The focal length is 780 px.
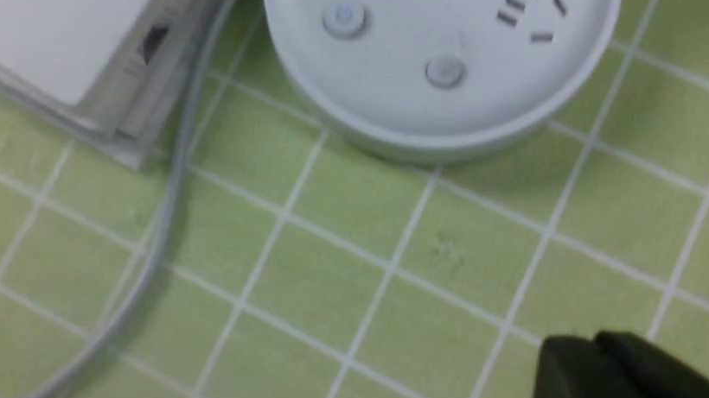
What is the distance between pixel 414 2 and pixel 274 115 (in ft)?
0.24

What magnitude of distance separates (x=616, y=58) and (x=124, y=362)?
0.763 feet

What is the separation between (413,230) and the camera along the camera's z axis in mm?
316

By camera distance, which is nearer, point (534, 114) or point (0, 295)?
point (534, 114)

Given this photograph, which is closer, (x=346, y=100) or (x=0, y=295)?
(x=346, y=100)

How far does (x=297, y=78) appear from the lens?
29.9cm

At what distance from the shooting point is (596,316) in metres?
0.31

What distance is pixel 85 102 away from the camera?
0.951ft

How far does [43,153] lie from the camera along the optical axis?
32.6cm

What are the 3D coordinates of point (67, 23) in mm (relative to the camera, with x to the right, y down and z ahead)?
(-109, -67, 291)

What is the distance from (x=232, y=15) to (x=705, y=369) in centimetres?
23.4

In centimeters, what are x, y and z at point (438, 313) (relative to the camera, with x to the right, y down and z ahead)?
(3.3, 4.5, 31.0)

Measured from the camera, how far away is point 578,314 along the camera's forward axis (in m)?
0.31

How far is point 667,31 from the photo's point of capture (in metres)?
0.33

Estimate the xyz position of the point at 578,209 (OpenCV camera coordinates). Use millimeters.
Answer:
(88, 4, 316)

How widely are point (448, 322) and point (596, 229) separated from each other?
68 millimetres

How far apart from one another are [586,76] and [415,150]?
68 millimetres

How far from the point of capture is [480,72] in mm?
292

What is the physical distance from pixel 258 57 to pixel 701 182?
0.18 metres

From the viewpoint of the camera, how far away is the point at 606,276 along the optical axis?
0.31 m

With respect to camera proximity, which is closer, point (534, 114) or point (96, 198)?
point (534, 114)
